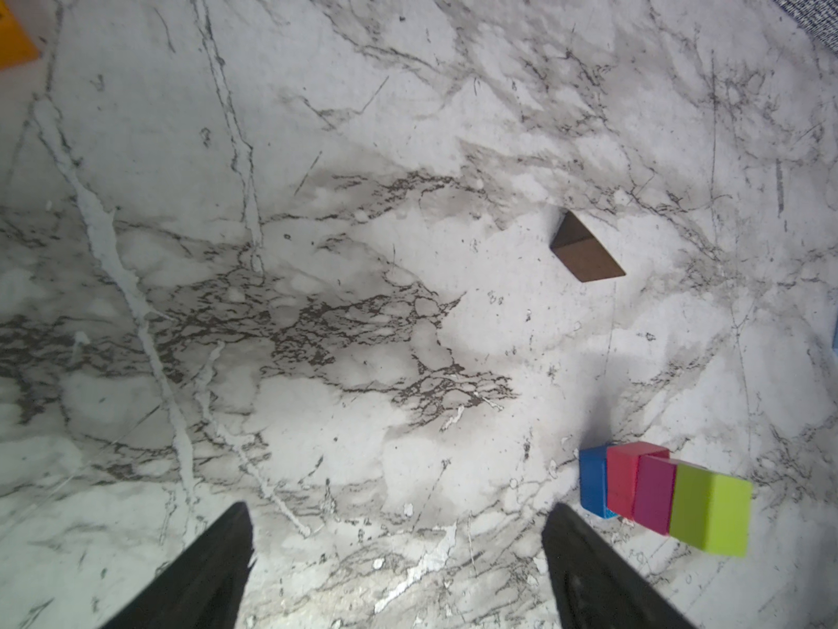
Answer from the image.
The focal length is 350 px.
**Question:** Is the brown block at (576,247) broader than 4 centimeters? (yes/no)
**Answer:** No

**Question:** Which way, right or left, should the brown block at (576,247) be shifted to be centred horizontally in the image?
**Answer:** left

